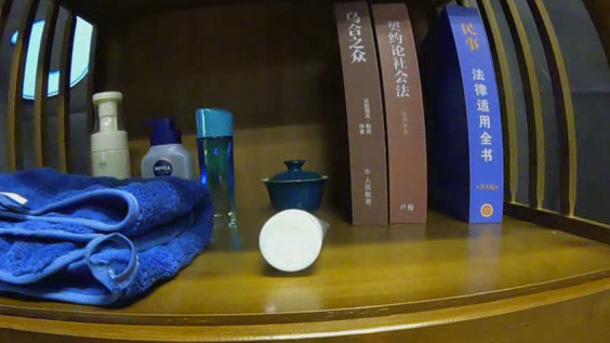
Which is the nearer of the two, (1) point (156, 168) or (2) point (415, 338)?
(2) point (415, 338)

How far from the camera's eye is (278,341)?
11.9cm

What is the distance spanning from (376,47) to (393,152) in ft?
0.405

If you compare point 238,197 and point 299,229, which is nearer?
point 299,229

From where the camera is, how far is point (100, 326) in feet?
0.417

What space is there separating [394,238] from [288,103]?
0.299 m

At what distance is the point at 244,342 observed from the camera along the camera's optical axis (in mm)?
118

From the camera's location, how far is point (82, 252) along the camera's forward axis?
5.90 inches

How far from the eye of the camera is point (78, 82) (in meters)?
0.428

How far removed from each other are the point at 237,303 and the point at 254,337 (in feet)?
0.108

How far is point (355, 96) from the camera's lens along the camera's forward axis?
0.328 meters

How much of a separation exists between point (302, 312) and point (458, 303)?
7.3 cm

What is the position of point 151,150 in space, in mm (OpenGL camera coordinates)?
(-172, 33, -379)

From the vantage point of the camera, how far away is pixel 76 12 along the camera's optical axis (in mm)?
386

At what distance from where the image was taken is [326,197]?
19.40 inches

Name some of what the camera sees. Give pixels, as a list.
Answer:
- tall clear blue bottle [217, 161]

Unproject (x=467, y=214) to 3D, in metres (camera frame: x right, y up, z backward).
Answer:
(0.161, -0.042, -0.322)

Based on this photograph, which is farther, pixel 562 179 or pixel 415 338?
pixel 562 179
